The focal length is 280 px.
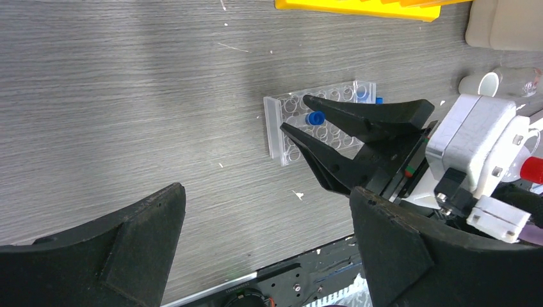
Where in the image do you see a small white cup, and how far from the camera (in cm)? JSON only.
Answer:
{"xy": [480, 84], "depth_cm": 40.8}

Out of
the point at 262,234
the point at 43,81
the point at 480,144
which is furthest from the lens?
the point at 262,234

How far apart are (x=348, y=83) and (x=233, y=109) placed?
151mm

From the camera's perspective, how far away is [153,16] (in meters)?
0.247

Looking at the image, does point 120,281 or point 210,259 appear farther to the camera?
point 210,259

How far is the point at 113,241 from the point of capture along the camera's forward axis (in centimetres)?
8.1

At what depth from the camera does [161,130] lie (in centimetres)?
28.1

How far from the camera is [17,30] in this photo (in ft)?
0.703

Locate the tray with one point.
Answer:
(275,128)

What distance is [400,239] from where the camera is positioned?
0.297ft

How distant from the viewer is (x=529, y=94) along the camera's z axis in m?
0.435

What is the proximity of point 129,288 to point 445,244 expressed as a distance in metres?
0.095

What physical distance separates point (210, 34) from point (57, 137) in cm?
17.0

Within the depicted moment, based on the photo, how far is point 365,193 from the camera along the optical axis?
126mm

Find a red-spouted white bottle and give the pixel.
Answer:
(530, 169)

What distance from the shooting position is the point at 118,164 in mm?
274

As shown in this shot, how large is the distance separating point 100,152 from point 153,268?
201 mm

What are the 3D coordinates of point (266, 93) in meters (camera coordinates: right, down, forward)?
(-0.006, -0.071, 0.313)

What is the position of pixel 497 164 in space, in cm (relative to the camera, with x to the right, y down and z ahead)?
(11.6, 0.4, 14.0)

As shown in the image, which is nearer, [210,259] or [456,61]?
[210,259]
